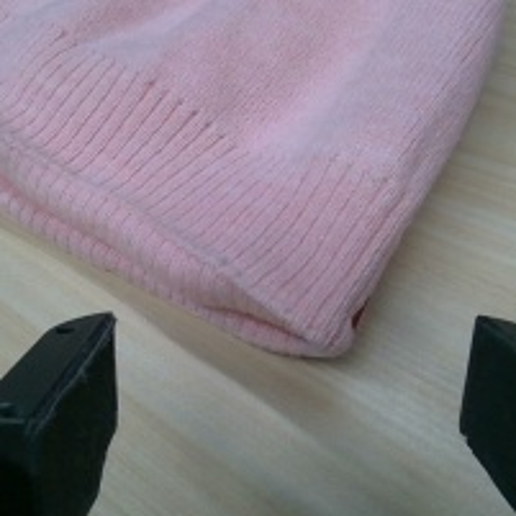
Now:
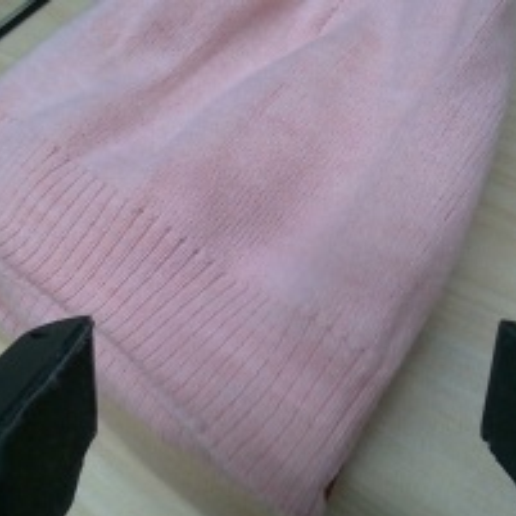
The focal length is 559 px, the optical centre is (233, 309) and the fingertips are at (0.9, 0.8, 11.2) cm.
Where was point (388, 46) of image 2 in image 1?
out of view
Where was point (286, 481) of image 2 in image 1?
[313, 302]
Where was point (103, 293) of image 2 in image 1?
[114, 165]
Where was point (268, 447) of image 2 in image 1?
[293, 276]
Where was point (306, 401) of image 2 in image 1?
[330, 234]
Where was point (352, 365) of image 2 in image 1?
[376, 195]
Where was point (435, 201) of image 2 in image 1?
[450, 46]
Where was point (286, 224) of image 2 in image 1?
[296, 100]
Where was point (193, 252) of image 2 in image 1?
[206, 125]
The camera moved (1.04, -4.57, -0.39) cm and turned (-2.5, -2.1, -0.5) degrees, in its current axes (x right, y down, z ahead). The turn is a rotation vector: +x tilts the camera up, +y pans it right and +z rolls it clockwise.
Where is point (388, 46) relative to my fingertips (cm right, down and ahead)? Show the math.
In image 1: out of view, so can't triangulate
Depth by eye ≈ 18.1 cm
Right of the camera = (x − centre x) × depth / focal length = (388 − 233) × 18.1 / 559 = 5.0 cm
Down from the camera = (y − centre y) × depth / focal length = (46 − 309) × 18.1 / 559 = -8.5 cm
From the fingertips = (right, down, depth) − fingertips = (5.0, -8.5, 18.1) − (0.9, 0.8, 11.2) = (4.1, -9.3, 6.9) cm
If I closed now, would that point be between the fingertips? no
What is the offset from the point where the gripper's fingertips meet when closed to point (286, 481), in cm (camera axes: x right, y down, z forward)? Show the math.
In image 1: (313, 302)
Lens distortion: small
With the camera's turn undone = (313, 302) rotated by (2.5, 2.1, 0.5) degrees = (334, 278)
Parallax in y = 278 − 481 = -203 px
Pixels from centre = 278 − 309 = -31 px
Depth = (focal length × move down − pixels from centre × move ahead) / parallax = (559 × (-4.57) − (-31) × (-0.39)) / (-203) = (-2554.63 − 12.09) / (-203) = -2566.72 / (-203) = 12.6 cm
Right of the camera = (x − centre x) × depth / focal length = (286 − 233) × 12.6 / 559 = 1.2 cm
Down from the camera = (y − centre y) × depth / focal length = (481 − 309) × 12.6 / 559 = 3.9 cm
From the fingertips = (right, down, depth) − fingertips = (1.2, 3.9, 12.6) − (0.9, 0.8, 11.2) = (0.3, 3.1, 1.4) cm
If I closed now, would that point be between the fingertips? no
